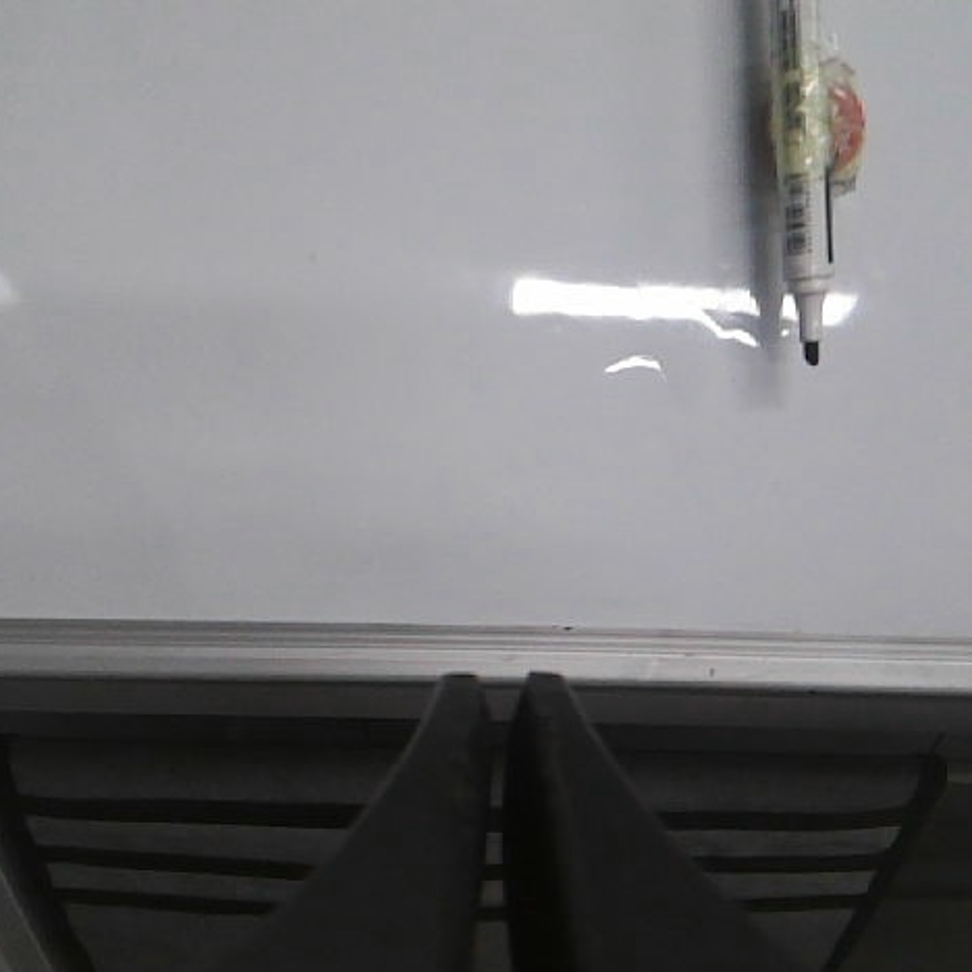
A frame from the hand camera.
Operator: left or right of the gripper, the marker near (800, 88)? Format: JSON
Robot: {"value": "right"}
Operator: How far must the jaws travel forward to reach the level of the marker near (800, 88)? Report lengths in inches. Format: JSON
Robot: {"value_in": 8.5}
